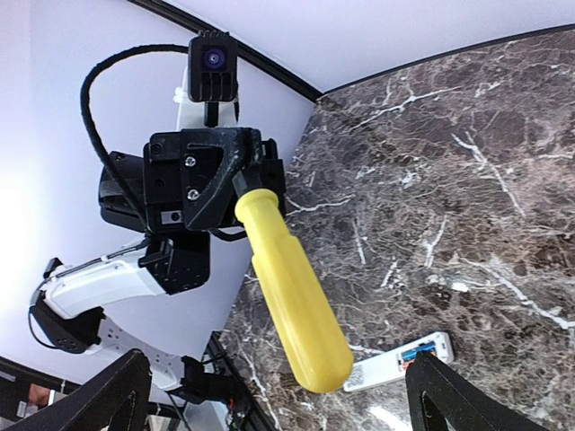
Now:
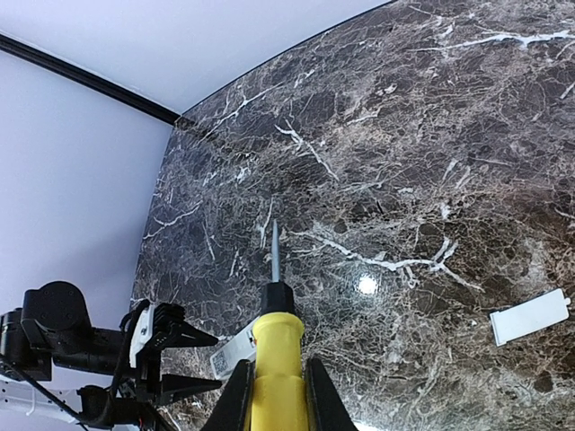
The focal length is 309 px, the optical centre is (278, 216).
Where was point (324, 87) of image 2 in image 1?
[512, 107]
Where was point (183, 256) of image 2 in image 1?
[323, 249]
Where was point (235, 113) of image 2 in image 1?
[400, 108]
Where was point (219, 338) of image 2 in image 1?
[354, 347]
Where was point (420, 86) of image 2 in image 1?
out of view
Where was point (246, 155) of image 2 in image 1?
[415, 159]
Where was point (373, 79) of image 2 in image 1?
[568, 114]
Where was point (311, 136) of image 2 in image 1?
[497, 158]
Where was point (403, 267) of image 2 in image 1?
[574, 327]
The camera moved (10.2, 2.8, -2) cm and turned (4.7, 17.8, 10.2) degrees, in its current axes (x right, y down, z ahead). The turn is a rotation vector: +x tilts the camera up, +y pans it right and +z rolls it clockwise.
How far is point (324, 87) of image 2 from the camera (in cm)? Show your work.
Same point in image 1: (512, 107)
Lens distortion: too large to triangulate
Depth by eye ≈ 40.7 cm
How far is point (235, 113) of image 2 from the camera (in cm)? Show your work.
Same point in image 1: (400, 108)
Lens distortion: too large to triangulate
Depth by eye ≈ 56.9 cm
